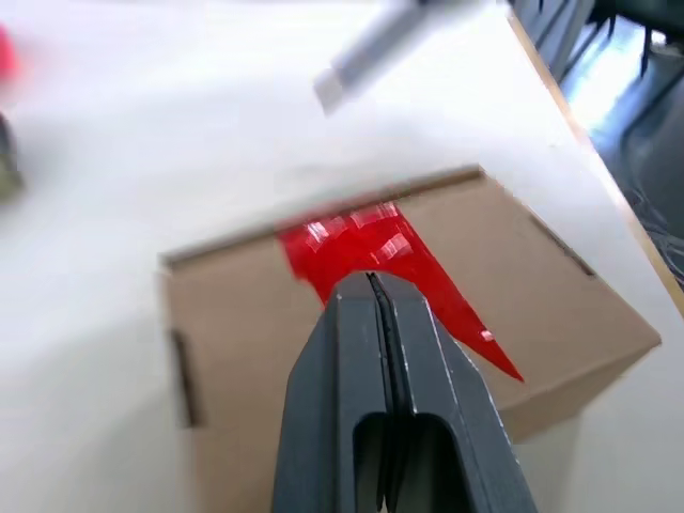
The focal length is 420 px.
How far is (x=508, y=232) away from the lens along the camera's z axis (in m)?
0.164

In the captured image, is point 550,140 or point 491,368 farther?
point 550,140

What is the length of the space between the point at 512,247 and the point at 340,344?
0.115 metres

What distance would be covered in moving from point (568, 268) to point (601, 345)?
31 millimetres

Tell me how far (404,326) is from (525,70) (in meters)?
0.421

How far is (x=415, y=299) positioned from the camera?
75mm

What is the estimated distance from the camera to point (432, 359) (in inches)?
2.49

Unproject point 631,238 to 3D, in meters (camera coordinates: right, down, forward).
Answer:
(0.176, -0.012, 0.253)

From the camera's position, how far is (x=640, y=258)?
24.3 centimetres

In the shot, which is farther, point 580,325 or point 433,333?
point 580,325

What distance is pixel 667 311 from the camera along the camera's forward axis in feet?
0.711

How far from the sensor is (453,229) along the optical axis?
0.165 metres

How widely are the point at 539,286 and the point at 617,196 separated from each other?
0.186 metres

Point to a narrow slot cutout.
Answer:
[185,366]

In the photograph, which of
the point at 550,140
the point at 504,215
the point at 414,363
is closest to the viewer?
the point at 414,363

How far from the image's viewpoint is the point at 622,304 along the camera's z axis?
136 mm

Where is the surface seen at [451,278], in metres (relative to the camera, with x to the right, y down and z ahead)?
(0.039, 0.007, 0.150)

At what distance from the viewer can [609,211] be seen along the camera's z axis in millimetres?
270
